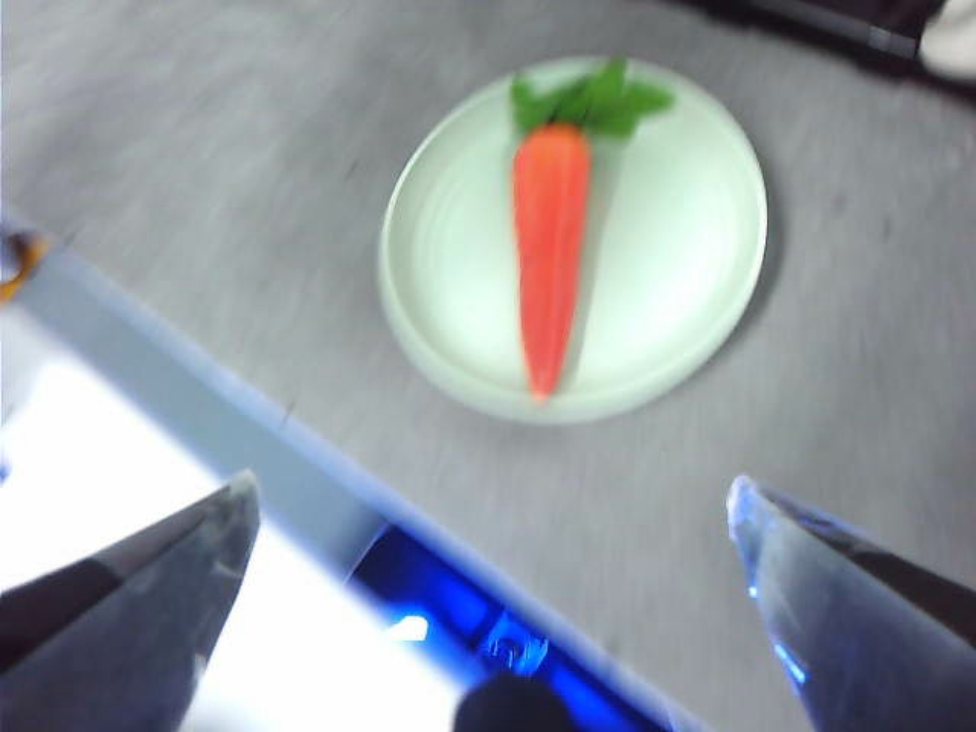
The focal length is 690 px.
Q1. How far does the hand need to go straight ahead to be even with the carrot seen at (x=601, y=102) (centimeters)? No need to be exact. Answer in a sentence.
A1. The remaining forward travel before the fingers are even with the carrot seen at (x=601, y=102) is 29 centimeters.

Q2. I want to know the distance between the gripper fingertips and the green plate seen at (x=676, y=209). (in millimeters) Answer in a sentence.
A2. The distance from the fingertips to the green plate seen at (x=676, y=209) is 276 millimeters.

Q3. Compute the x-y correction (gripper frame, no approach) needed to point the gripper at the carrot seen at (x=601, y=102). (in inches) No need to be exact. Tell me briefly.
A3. You'd move 2 inches to the right and 3 inches up.

